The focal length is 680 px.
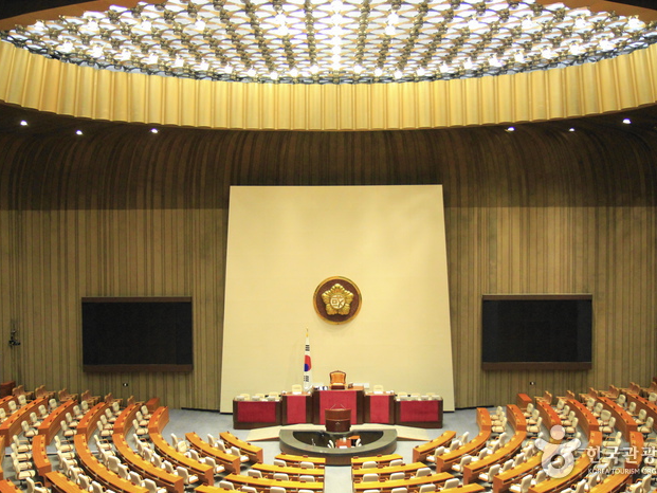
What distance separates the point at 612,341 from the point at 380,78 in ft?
32.2

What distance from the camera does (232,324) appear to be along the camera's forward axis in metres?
18.9

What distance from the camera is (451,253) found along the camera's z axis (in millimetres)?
19525

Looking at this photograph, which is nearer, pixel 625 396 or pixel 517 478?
pixel 517 478

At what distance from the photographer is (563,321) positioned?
19.1 metres

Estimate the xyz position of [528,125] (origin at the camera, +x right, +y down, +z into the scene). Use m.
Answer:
(5.37, -3.26, 18.22)

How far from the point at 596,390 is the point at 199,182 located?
12.7 m

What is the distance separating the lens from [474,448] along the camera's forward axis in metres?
14.1

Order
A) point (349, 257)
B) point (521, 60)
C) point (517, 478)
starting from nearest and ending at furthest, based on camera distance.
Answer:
point (517, 478) < point (521, 60) < point (349, 257)

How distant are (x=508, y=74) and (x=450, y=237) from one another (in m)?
4.91

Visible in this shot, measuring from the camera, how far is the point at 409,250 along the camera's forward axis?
1884cm

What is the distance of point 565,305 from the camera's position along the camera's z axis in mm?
19132

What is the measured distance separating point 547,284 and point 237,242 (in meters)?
8.87

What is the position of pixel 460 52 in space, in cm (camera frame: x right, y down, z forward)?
(296, -435, 1521)

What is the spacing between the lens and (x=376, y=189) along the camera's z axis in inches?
745

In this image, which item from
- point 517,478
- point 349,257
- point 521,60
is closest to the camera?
point 517,478

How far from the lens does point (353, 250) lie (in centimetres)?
1893

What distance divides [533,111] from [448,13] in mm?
5008

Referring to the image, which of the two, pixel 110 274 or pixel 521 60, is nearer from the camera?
pixel 521 60

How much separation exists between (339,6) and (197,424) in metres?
11.4

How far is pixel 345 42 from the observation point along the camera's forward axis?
14504 mm

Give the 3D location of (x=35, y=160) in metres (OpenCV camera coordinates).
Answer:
(-8.28, -2.44, 19.37)
